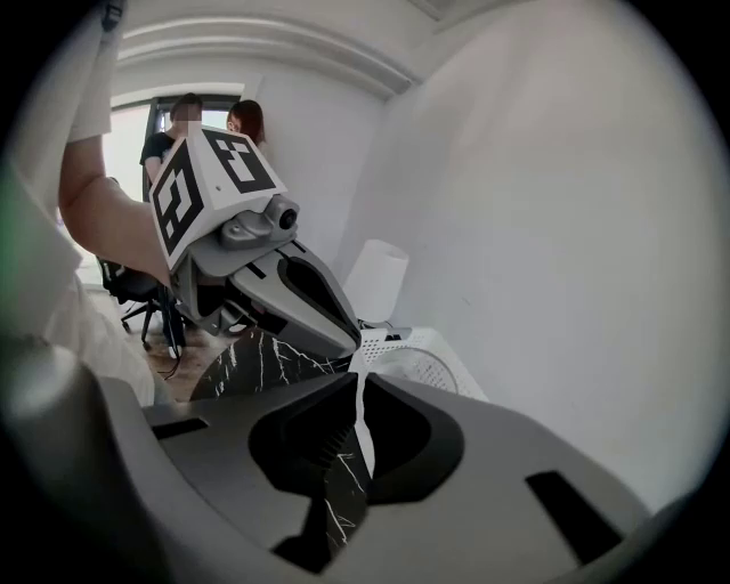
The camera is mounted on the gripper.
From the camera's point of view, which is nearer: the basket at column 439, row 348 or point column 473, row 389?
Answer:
point column 473, row 389
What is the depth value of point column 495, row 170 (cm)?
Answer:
42.0 cm
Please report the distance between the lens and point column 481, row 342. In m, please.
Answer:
0.472 m
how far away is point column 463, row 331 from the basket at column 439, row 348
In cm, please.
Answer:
14.8 cm
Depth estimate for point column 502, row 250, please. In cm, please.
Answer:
43.1 cm
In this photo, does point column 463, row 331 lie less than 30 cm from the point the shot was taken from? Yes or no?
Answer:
no
